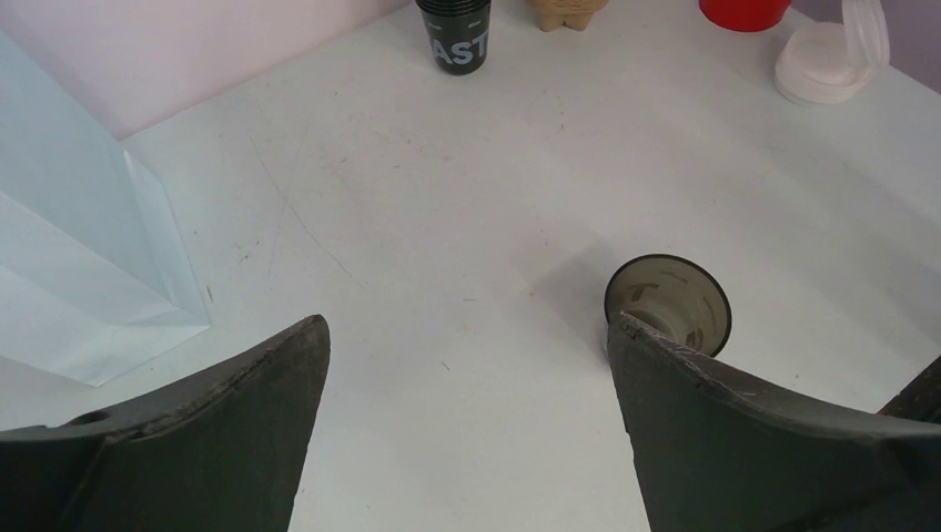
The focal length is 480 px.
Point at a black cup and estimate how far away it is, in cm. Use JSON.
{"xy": [448, 39], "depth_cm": 53.5}
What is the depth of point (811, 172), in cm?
49.6
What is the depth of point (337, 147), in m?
0.551
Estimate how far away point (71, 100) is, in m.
0.439
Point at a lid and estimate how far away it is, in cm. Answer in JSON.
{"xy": [870, 49], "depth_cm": 47.4}
